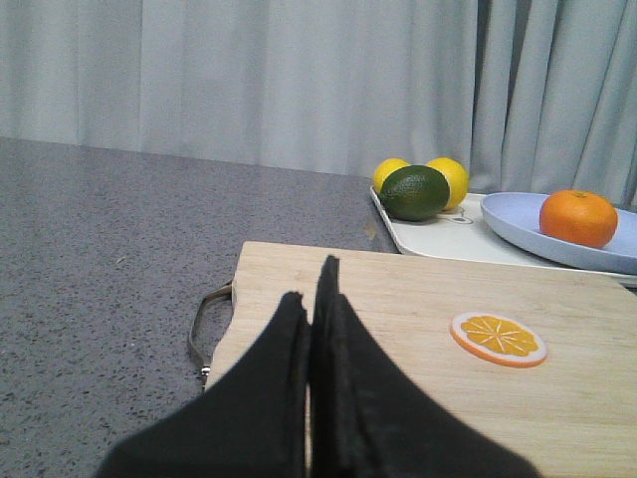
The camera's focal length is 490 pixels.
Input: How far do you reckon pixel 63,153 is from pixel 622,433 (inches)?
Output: Best guess: 28.7 in.
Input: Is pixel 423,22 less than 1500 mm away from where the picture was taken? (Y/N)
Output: Y
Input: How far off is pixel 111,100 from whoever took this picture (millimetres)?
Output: Estimated at 732 mm.
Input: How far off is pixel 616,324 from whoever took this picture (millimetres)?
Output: Pixel 616,324 sits about 354 mm away.
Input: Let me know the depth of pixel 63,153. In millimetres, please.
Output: Close to 713 mm.
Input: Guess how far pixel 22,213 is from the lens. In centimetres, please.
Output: The camera is 46.5 cm from pixel 22,213.
